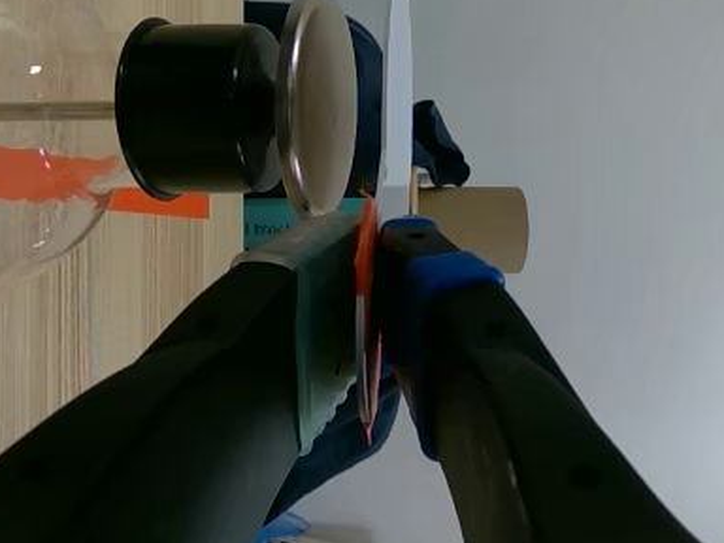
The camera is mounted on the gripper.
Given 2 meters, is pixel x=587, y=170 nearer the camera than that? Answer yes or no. yes
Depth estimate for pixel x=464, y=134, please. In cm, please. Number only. 110.1
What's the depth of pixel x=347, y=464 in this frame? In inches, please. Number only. 28.1
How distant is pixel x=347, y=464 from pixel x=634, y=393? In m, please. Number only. 0.956
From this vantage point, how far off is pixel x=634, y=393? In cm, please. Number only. 147.7
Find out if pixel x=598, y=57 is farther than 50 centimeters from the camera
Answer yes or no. yes
